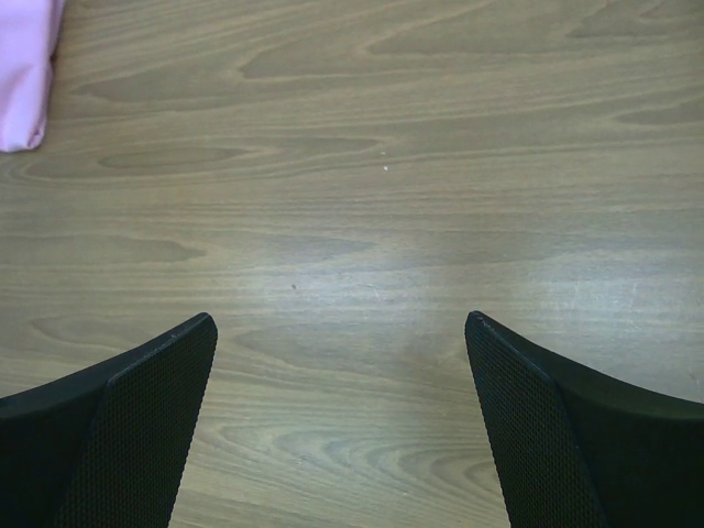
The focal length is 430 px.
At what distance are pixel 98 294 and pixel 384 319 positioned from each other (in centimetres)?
25.1

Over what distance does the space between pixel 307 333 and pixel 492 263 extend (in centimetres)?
13.0

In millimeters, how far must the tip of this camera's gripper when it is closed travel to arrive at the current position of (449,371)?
136

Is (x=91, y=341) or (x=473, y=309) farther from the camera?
(x=91, y=341)

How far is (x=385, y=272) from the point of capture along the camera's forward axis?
283 millimetres

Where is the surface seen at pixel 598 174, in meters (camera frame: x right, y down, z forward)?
(0.142, -0.054, 0.249)

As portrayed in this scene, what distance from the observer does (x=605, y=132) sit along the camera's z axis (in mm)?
251

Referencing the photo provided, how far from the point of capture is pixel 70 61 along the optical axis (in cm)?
41.8

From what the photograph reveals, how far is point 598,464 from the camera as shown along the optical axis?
6.8 centimetres

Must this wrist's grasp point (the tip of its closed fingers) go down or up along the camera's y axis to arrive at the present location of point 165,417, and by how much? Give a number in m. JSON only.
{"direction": "down", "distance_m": 0.019}

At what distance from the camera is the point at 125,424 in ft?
0.301

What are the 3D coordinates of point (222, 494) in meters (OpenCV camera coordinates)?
(-0.093, 0.160, 0.299)

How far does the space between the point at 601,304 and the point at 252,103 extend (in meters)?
0.282

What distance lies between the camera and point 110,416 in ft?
0.283

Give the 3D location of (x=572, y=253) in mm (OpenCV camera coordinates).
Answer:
(126, -7, 248)

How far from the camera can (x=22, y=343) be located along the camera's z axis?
384 millimetres

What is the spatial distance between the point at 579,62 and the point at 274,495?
0.339m

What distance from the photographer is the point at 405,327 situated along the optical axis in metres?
0.274

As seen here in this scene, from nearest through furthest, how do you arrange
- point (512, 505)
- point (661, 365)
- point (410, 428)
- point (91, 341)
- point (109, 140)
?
point (512, 505) < point (661, 365) < point (410, 428) < point (91, 341) < point (109, 140)

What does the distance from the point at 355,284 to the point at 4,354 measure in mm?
343

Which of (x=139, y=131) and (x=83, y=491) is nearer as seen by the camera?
(x=83, y=491)

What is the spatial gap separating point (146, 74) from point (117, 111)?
1.71 inches

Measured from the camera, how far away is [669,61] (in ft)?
0.805

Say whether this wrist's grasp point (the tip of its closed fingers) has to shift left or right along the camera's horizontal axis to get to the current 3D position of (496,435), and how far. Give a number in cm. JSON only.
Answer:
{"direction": "right", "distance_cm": 4.5}

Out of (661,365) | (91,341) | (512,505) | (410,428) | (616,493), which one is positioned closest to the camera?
(616,493)

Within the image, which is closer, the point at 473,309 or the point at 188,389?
the point at 188,389

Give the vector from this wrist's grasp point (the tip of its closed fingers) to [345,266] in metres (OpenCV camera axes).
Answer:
(0.000, -0.019, 0.144)
